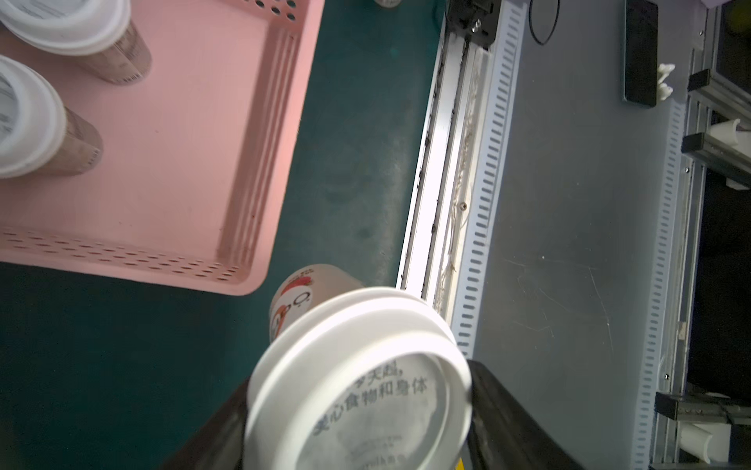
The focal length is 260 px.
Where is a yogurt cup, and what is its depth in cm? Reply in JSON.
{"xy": [87, 30], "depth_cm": 17.0}
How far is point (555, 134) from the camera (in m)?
0.379
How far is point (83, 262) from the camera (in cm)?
16.1
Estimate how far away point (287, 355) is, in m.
0.068
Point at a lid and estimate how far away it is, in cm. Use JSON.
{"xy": [329, 379], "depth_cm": 6.3}
